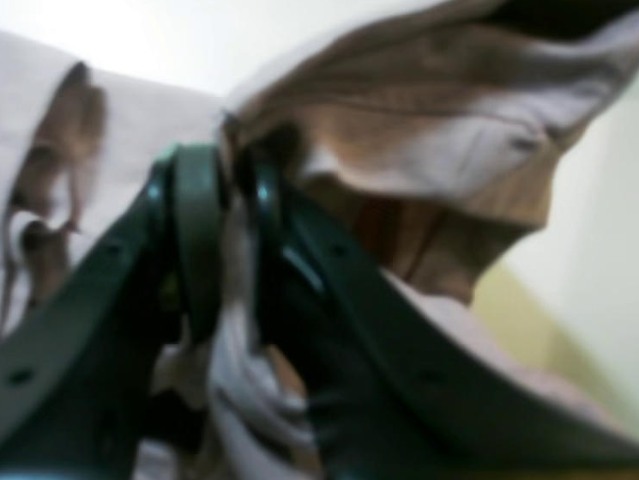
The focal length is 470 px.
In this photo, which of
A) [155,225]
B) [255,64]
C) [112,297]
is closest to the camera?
[112,297]

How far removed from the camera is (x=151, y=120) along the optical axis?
21.3 cm

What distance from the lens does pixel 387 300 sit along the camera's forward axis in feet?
0.245

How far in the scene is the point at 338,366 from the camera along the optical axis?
7.4 centimetres

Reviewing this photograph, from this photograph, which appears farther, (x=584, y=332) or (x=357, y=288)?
(x=584, y=332)

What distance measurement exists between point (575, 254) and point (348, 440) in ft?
0.765

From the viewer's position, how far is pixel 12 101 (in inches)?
6.99

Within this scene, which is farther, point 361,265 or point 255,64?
point 255,64

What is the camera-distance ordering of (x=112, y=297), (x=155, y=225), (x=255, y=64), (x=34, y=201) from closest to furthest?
(x=112, y=297) < (x=155, y=225) < (x=34, y=201) < (x=255, y=64)

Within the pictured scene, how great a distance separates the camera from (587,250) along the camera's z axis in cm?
27.1

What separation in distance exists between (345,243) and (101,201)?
0.152 metres

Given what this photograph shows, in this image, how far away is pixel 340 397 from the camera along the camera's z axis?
7.4 cm

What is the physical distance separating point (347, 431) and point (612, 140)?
0.270 m

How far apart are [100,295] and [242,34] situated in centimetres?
20.0

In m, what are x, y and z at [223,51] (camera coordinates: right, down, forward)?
(-0.048, -0.095, 0.229)

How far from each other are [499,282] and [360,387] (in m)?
0.206

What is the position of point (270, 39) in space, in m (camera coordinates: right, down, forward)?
(-0.025, -0.103, 0.237)

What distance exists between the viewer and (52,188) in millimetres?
184

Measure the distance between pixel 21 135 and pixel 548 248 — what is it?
25.7 centimetres

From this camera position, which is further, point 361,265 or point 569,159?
point 569,159

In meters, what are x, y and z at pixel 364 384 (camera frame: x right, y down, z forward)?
(0.005, 0.019, 0.066)

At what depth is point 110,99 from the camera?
207 mm

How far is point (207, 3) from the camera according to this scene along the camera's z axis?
0.751ft
